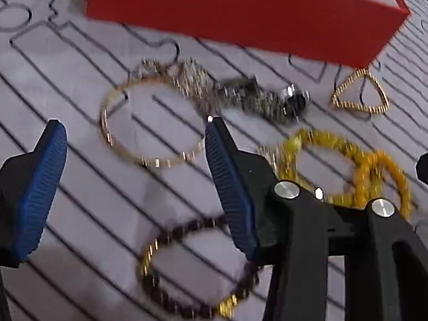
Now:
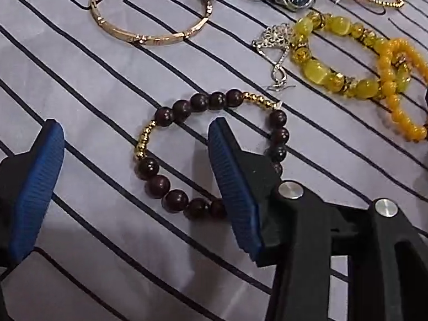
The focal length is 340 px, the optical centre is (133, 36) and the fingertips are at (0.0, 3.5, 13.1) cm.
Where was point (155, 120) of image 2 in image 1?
[158, 240]
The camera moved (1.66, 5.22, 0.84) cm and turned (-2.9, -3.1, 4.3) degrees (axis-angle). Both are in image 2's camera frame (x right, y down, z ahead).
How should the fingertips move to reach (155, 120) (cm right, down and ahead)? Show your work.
Match in image 1: (158, 240)
Lens distortion: too large to triangulate
Depth ≈ 13.1 cm
Right of the camera = (x − centre x) × depth / focal length = (155 − 133) × 13.1 / 340 = 0.8 cm
Down from the camera = (y − centre y) × depth / focal length = (120 − 36) × 13.1 / 340 = 3.2 cm
Offset = (right, down, depth) − fingertips = (0.8, 3.2, 13.1) − (0.0, 3.5, 13.1) = (0.8, -0.3, 0.0) cm
Between the fingers? yes
